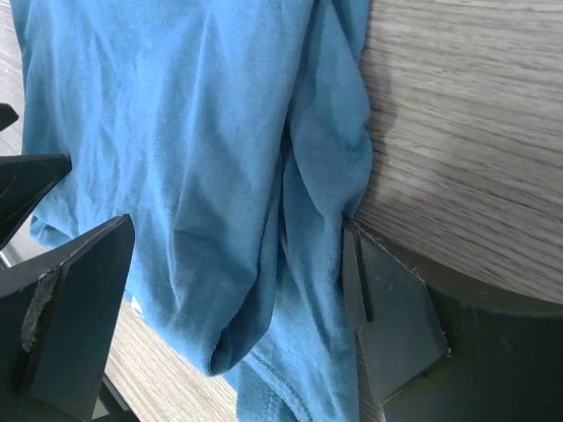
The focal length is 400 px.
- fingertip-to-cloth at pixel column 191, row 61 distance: 7.0 cm
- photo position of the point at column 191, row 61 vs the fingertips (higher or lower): higher
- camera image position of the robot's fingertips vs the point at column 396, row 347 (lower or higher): higher
